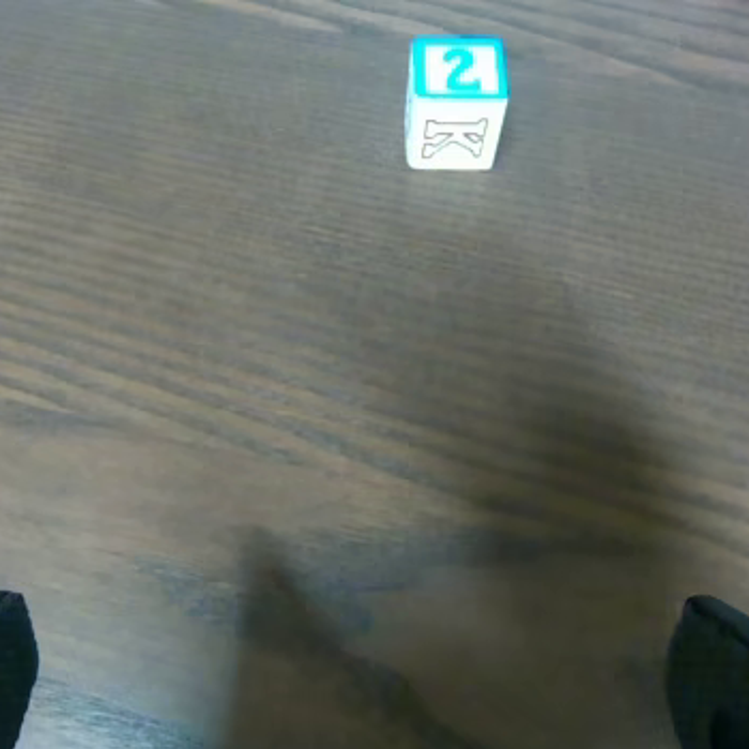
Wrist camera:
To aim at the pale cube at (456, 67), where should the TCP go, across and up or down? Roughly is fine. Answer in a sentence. Shift it 4 centimetres to the right and 7 centimetres up.
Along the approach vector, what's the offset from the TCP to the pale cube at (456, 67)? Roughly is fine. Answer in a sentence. It's 17 centimetres.
